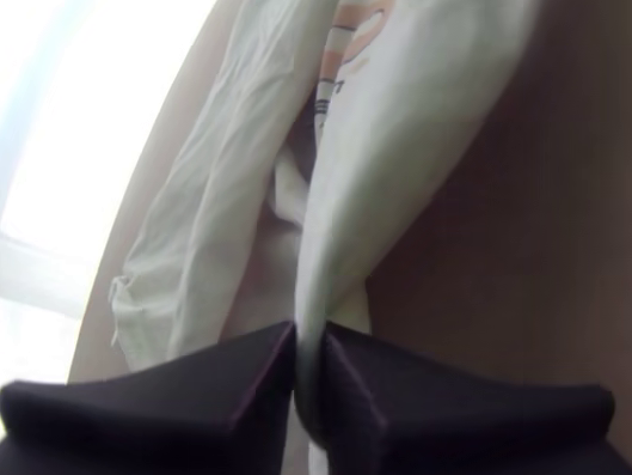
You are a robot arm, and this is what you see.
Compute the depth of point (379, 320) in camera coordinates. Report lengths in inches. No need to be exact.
Its depth is about 6 inches.
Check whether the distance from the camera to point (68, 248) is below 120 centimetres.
yes
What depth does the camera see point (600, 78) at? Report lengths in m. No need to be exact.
The camera is 0.12 metres from point (600, 78).
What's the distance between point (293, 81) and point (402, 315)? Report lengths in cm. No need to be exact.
About 12 centimetres apart.
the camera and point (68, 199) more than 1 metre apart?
no
